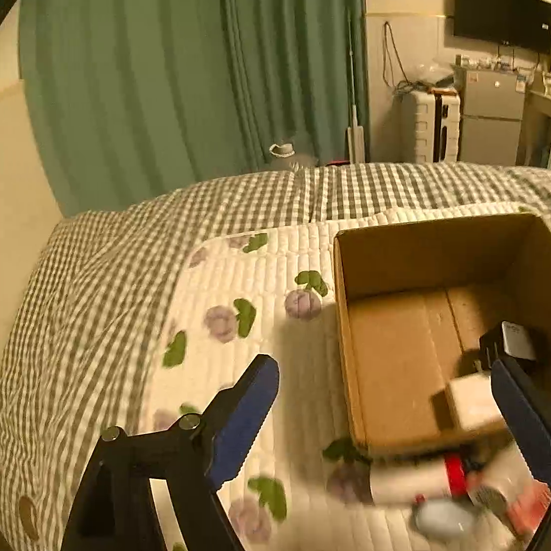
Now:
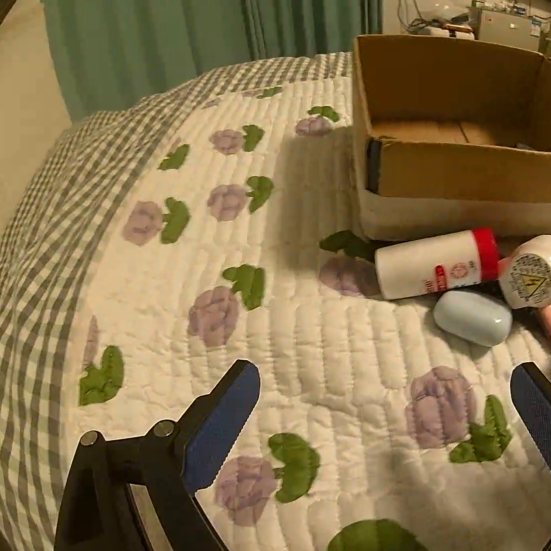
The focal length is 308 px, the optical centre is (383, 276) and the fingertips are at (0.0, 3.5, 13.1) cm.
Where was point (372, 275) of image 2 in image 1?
[367, 488]
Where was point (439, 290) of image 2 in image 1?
[419, 503]
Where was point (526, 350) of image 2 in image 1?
[488, 531]
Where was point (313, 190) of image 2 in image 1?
[310, 395]
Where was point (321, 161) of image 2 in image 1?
[314, 355]
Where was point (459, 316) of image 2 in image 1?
[433, 526]
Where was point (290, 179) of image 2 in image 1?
[288, 378]
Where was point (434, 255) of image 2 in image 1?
[415, 486]
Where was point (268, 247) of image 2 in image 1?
[280, 456]
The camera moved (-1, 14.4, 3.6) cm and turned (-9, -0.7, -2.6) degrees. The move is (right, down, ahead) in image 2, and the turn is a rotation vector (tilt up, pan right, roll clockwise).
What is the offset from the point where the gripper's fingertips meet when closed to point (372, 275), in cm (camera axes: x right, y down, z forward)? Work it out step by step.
In image 1: (367, 488)
Lens distortion: too large to triangulate
Depth ~ 21.6 cm
Right of the camera = (x - centre x) * depth / focal length = (372 - 383) * 21.6 / 308 = -0.8 cm
Down from the camera = (y - centre y) * depth / focal length = (275 - 276) * 21.6 / 308 = -0.1 cm
Offset = (right, down, depth) - fingertips = (-0.8, -0.1, 21.6) - (0.0, 3.5, 13.1) = (-0.8, -3.6, 8.5) cm
Between the fingers? no
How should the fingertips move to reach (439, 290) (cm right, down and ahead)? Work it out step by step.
In image 1: (419, 503)
Lens distortion: too large to triangulate
Depth ~ 18.8 cm
Right of the camera = (x - centre x) * depth / focal length = (439 - 383) * 18.8 / 308 = 3.4 cm
Down from the camera = (y - centre y) * depth / focal length = (290 - 276) * 18.8 / 308 = 0.9 cm
Offset = (right, down, depth) - fingertips = (3.4, 0.9, 18.8) - (0.0, 3.5, 13.1) = (3.4, -2.6, 5.7) cm
Between the fingers? no
